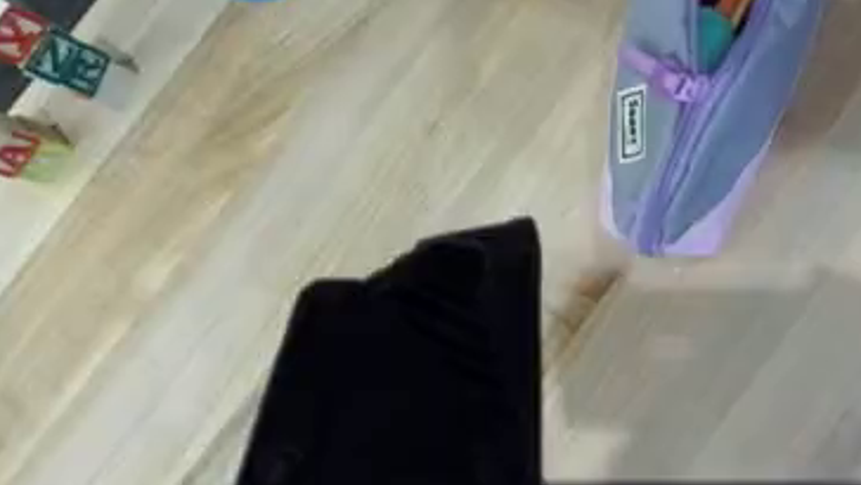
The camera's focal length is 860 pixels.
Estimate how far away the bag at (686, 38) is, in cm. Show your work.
Physical size: about 9.1 cm
Opposite edges: (624, 22), (798, 68)
Size in pixels = sqrt((798 - 624)^2 + (68 - 22)^2) = 180 px
Distance = focal length * physical size / size in pixels = 860 * 9.1 / 180 = 43.5 cm
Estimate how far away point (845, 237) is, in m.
0.469
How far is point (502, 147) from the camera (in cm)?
51.8
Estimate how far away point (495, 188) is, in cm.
51.3
